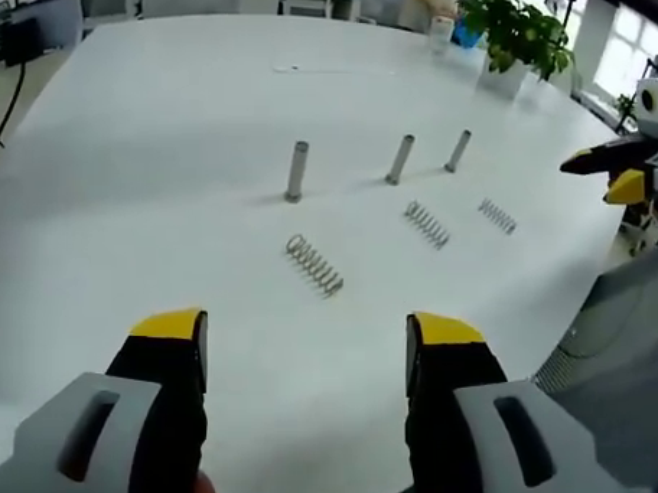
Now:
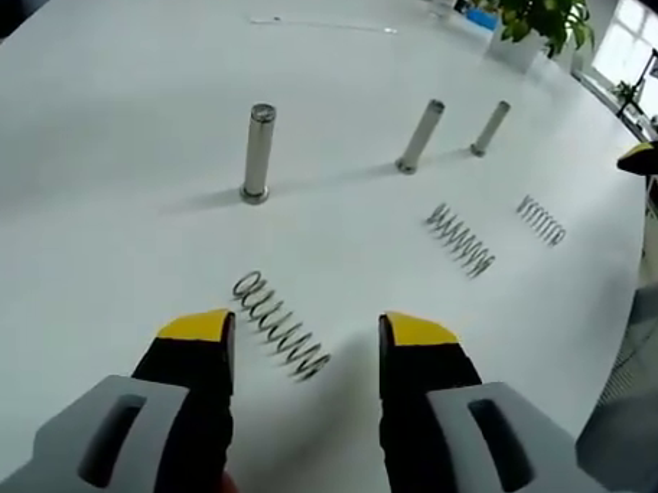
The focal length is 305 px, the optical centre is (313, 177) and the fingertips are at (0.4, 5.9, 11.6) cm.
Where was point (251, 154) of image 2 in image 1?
[294, 172]
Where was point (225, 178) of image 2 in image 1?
[267, 187]
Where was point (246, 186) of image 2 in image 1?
[288, 191]
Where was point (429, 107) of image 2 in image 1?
[404, 139]
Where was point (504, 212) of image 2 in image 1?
[467, 211]
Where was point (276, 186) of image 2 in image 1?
[306, 192]
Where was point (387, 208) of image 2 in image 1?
[378, 206]
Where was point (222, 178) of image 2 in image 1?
[265, 187]
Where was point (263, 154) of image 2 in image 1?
[300, 171]
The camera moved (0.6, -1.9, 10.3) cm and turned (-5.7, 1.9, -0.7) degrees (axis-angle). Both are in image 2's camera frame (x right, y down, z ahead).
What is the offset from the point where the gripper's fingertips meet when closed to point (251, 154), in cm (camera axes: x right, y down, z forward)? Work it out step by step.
Match in image 1: (294, 172)
Lens distortion: small
Without the rotation = (294, 172) rotated by (5.7, -1.9, 0.7) degrees = (284, 141)
Parallax in x = 284 - 251 = 33 px
Pixels from centre = 284 - 313 = -29 px
Depth = (focal length * move right - pixels from centre * move ahead) / parallax = (305 * 0.6 - (-29) * 10.3) / 33 = (183 - (-298.7)) / 33 = 481.7 / 33 = 14.6 cm
Right of the camera = (x - centre x) * depth / focal length = (251 - 313) * 14.6 / 305 = -3.0 cm
Down from the camera = (y - centre y) * depth / focal length = (154 - 177) * 14.6 / 305 = -1.1 cm
From the fingertips = (right, down, depth) - fingertips = (-3.0, -1.1, 14.6) - (0.4, 5.9, 11.6) = (-3.4, -7.0, 3.0) cm
Between the fingers? no
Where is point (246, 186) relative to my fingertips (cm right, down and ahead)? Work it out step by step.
Match in image 1: (288, 191)
Lens distortion: small
Without the rotation = (288, 191) rotated by (5.7, -1.9, 0.7) degrees = (278, 160)
Parallax in x = 278 - 246 = 32 px
Pixels from centre = 278 - 313 = -35 px
Depth = (focal length * move right - pixels from centre * move ahead) / parallax = (305 * 0.6 - (-35) * 10.3) / 32 = (183 - (-360.5)) / 32 = 543.5 / 32 = 17.0 cm
Right of the camera = (x - centre x) * depth / focal length = (246 - 313) * 17.0 / 305 = -3.7 cm
Down from the camera = (y - centre y) * depth / focal length = (186 - 177) * 17.0 / 305 = 0.5 cm
From the fingertips = (right, down, depth) - fingertips = (-3.7, 0.5, 17.0) - (0.4, 5.9, 11.6) = (-4.1, -5.4, 5.4) cm
Between the fingers? no
